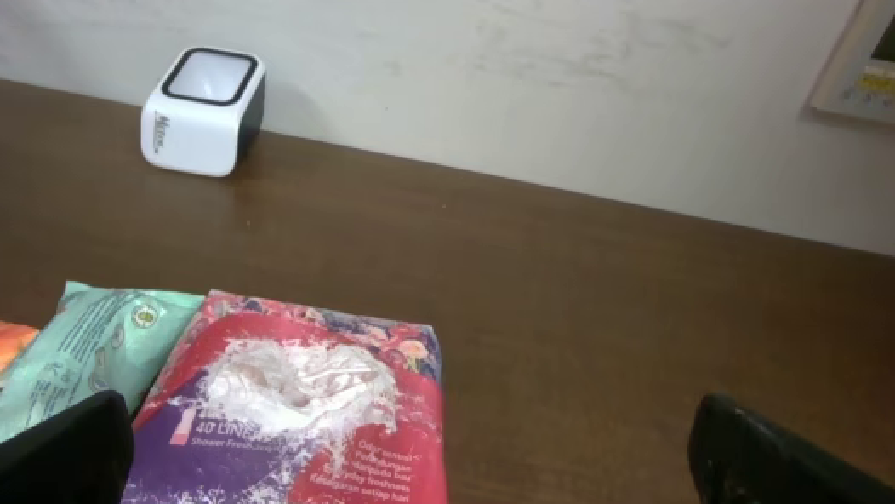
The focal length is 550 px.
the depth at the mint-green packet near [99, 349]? 26.7 cm
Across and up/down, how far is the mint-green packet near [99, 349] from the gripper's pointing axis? Left: 14.9 cm, then down: 9.7 cm
